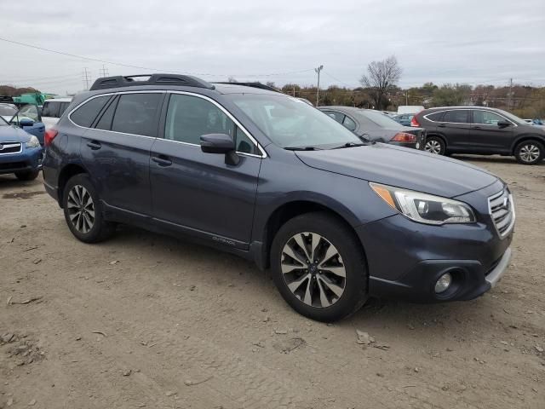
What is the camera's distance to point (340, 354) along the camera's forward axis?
293 cm

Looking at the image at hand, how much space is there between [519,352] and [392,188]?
1.36 meters

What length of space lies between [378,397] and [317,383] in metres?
0.35

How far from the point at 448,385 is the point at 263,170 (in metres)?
1.86

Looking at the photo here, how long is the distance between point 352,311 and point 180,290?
1526 millimetres

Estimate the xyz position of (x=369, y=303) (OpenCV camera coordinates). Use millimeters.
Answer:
(772, 792, 3631)

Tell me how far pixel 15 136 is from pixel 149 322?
662 cm

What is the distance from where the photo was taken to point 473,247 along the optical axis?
2861 millimetres

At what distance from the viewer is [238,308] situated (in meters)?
3.58

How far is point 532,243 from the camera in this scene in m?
5.09

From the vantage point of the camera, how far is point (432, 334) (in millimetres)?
3195

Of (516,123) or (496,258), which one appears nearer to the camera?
(496,258)

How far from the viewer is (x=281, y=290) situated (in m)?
3.44

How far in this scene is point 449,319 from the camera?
134 inches

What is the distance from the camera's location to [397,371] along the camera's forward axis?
277 centimetres

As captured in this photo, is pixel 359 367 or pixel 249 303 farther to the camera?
pixel 249 303

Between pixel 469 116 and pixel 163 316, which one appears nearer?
pixel 163 316

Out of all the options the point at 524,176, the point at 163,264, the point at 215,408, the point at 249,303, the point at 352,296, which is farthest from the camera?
the point at 524,176

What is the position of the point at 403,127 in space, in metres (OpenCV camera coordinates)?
(2.61, -1.54, 9.07)

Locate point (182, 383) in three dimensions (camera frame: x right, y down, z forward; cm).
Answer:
(-52, 103, 262)

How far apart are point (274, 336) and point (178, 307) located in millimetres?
876

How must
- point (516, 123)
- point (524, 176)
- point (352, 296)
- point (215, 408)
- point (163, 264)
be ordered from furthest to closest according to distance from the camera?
1. point (516, 123)
2. point (524, 176)
3. point (163, 264)
4. point (352, 296)
5. point (215, 408)

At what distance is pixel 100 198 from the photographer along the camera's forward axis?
468cm
